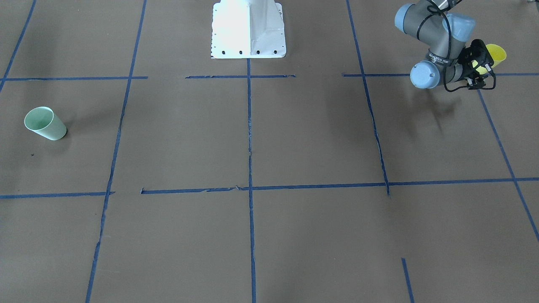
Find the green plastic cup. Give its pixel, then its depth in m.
(42, 120), 0.850 m
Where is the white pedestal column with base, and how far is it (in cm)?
(241, 29), 100.0 cm
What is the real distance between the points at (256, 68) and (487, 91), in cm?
81.0
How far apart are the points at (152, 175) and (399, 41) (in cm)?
98.9
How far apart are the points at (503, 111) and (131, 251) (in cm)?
123.9
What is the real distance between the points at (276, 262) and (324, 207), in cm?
20.0
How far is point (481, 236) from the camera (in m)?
0.808
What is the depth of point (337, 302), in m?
0.727
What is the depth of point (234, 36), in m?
1.041
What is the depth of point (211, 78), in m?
0.987
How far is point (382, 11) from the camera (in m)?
1.157
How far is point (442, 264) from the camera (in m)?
0.775
